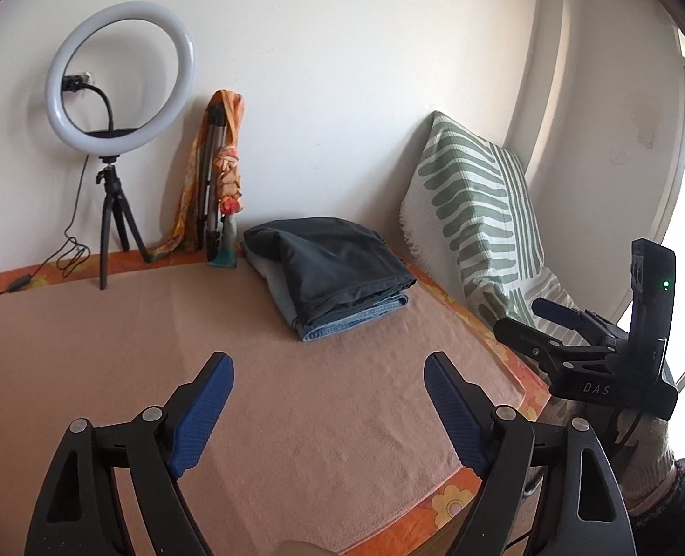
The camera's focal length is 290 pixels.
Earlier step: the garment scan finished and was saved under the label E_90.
Query: Give an estimate of the distance between the peach blanket at pixel (x=287, y=410) and the orange scarf at pixel (x=222, y=177). I need it in millimeters.
Result: 342 millimetres
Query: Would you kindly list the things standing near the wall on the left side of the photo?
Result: There is a ring light on a small black tripod, and a closed tripod with an orange patterned scarf draped over it.
Query: Which is farther out, the orange scarf at pixel (x=222, y=177) or the green-striped pillow at pixel (x=474, y=210)?
Result: the green-striped pillow
Query: farther from camera: the peach blanket at pixel (x=287, y=410) than the spot at pixel (x=235, y=435)?
Result: yes
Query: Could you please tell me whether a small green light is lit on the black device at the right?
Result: Yes, it is lit.
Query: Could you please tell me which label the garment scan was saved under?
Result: E_90
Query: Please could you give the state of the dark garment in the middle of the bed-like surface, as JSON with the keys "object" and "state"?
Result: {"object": "dark garment", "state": "folded"}
